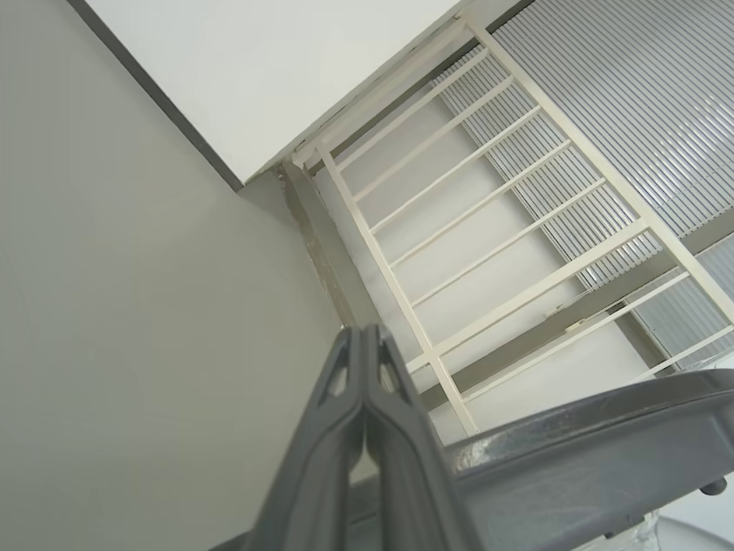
- What's the 3D distance the spot at pixel (274, 71) to the spot at pixel (163, 15)?
- 13.0 inches
- Depth-wise, which is further back, the spot at pixel (129, 433) or the spot at pixel (223, 137)?
- the spot at pixel (223, 137)
- What's the camera depth reading for the spot at pixel (274, 71)?
- 49.3 inches
- Tell me the distance from the viewpoint to the spot at pixel (354, 164).
- 64.5 inches
- How far from the spot at pixel (44, 487) is the spot at pixel (289, 0)?
- 48.3 inches
- Please compare the spot at pixel (163, 15) and the spot at pixel (44, 487) and say which is nearer to the camera.
- the spot at pixel (44, 487)
- Work out how far the spot at pixel (289, 0) is from the camera's viewpoint.
- 46.0 inches
